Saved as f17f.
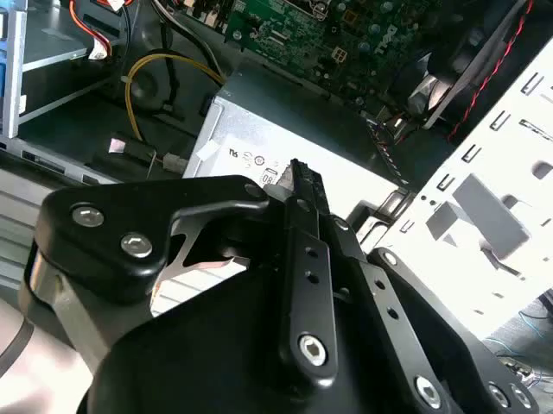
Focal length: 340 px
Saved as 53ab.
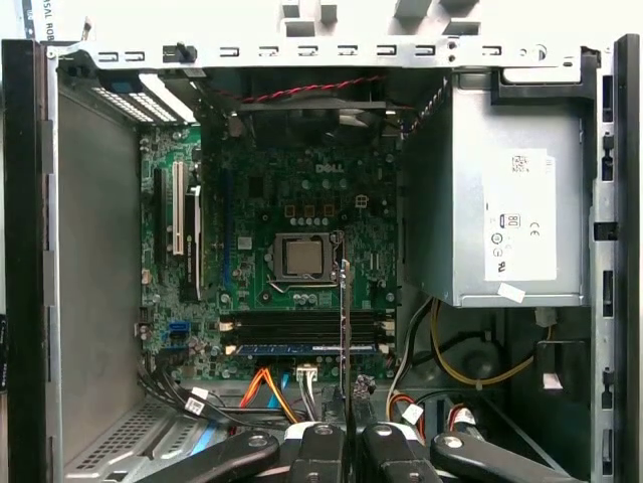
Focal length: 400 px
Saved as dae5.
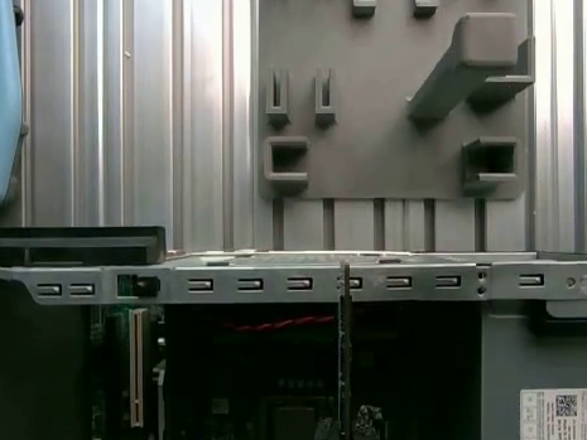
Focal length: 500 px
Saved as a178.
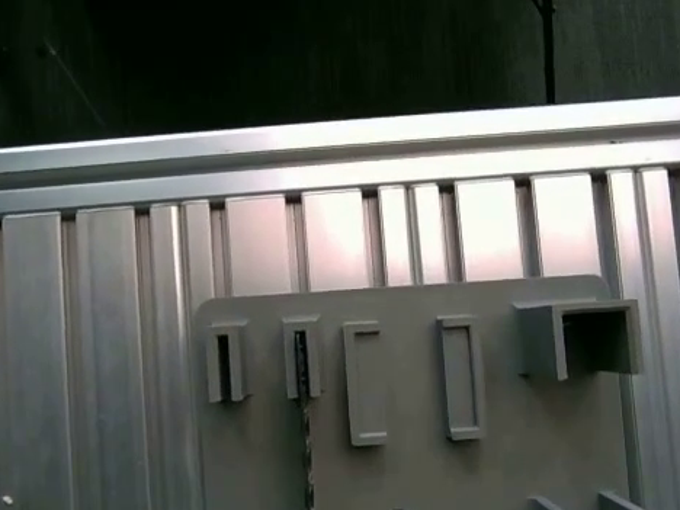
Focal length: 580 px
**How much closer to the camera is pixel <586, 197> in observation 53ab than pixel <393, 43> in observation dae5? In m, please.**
0.153m.

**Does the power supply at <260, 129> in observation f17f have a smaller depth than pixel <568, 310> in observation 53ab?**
Yes.

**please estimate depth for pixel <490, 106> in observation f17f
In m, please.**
0.187m.

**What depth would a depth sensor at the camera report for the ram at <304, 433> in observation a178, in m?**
0.270m.

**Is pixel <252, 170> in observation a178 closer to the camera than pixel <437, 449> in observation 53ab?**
No.

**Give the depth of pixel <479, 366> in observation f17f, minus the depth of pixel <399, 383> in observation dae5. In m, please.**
-0.290m.

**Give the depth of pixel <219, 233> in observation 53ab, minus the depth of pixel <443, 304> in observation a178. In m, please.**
0.056m.

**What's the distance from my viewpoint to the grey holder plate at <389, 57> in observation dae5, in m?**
0.387m.

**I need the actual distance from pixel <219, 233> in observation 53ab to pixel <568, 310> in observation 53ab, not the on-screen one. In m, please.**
0.274m.

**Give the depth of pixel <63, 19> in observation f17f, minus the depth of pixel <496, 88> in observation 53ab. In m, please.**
0.057m.

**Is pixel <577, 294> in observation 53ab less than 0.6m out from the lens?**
Yes.

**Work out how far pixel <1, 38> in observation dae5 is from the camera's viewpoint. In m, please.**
0.368m.

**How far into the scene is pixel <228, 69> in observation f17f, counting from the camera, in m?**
0.334m.

